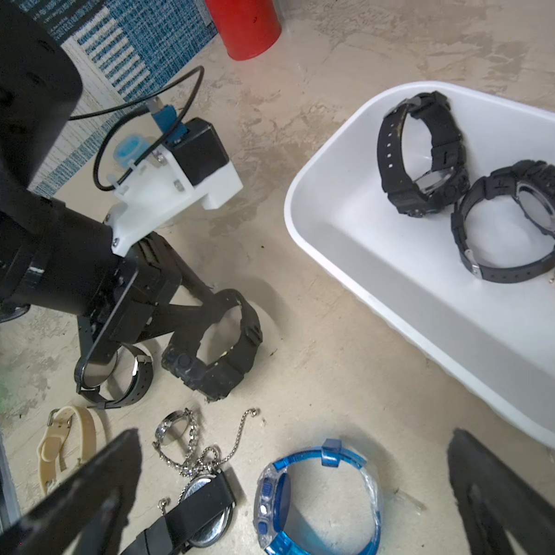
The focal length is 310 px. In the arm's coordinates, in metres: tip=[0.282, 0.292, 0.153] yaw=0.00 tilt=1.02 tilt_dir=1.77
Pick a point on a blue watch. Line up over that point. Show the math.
Blue watch: pixel (274, 484)
Spot straight below the gripper: (355, 462)
Gap right in the image ~ -0.050 m
Gap up in the image ~ -0.011 m
Image right, in the arm's axes = (cos(yaw), sin(yaw)) = (cos(0.00), sin(0.00)) = (1.000, 0.000)
Image up, in the arm's axes = (-sin(yaw), cos(yaw)) = (0.000, 1.000)
Move = gap right * image right + gap up * image up = -0.050 * (1.000, 0.000) + (-0.011) * (0.000, 1.000) = (-0.050, -0.011) m
Goal = tip + move = (0.282, 0.292) + (-0.050, -0.011) = (0.232, 0.281) m
Distance to move = sqrt((-0.050)**2 + (-0.011)**2) = 0.051 m
Lined up to begin with (within 0.02 m)? 0.051 >= 0.02, so no
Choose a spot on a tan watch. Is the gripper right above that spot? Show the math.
Tan watch: pixel (70, 415)
Spot straight below the gripper: (355, 462)
Gap right in the image ~ -0.270 m
Gap up in the image ~ 0.035 m
Image right, in the arm's axes = (cos(yaw), sin(yaw)) = (cos(0.00), sin(0.00)) = (1.000, 0.000)
Image up, in the arm's axes = (-sin(yaw), cos(yaw)) = (0.000, 1.000)
Move = gap right * image right + gap up * image up = -0.270 * (1.000, 0.000) + 0.035 * (0.000, 1.000) = (-0.270, 0.035) m
Goal = tip + move = (0.282, 0.292) + (-0.270, 0.035) = (0.012, 0.327) m
Distance to move = sqrt((-0.270)**2 + 0.035**2) = 0.272 m
Lined up (within 0.02 m)? 0.272 >= 0.02, so no
